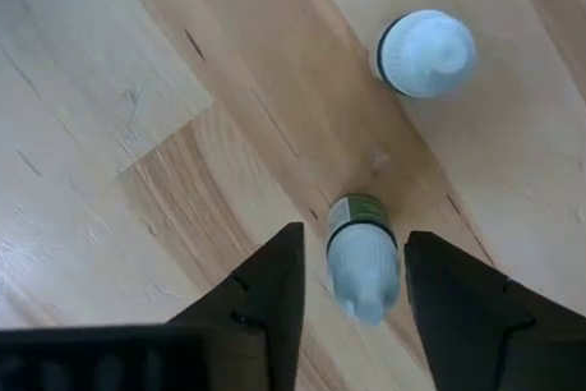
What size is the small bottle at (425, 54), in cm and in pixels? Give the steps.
Actual size ~ 1.8 cm
Opposite edges: (400, 93), (451, 16)
Size in pixels = sqrt((451 - 400)**2 + (93 - 16)**2) = 92 px
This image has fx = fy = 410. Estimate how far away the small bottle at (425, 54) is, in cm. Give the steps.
Depth = focal length * actual size / size in pixels = 410 * 1.8 / 92 = 8.0 cm
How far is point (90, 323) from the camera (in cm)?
14.1
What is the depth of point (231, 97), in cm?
12.0
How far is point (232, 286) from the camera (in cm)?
7.0
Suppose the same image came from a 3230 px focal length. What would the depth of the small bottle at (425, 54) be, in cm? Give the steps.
Depth = focal length * actual size / size in pixels = 3230 * 1.8 / 92 = 63.2 cm
